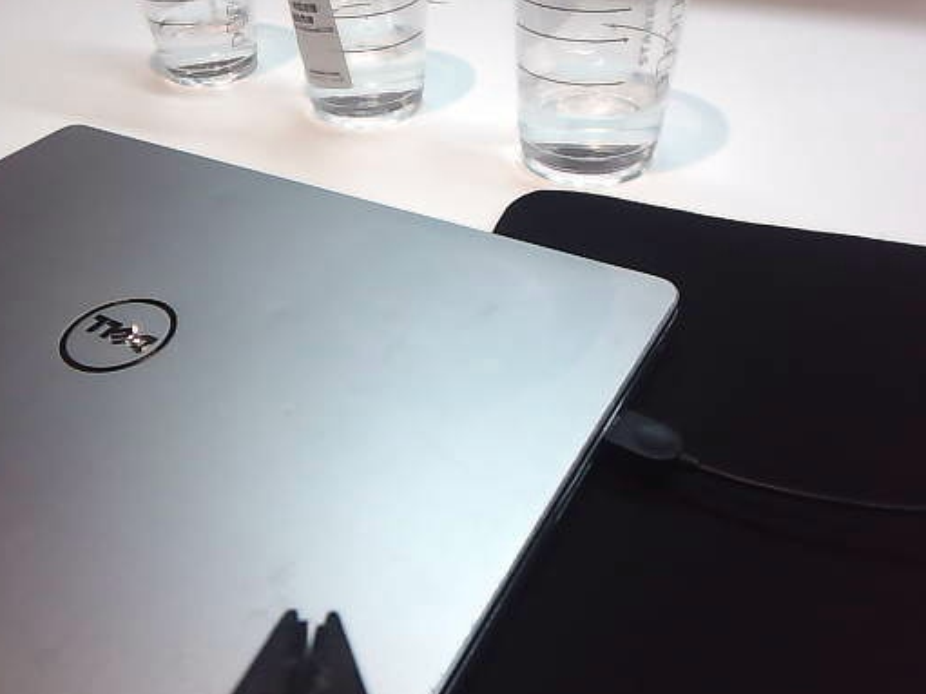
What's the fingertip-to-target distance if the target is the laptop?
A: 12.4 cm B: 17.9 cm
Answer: B
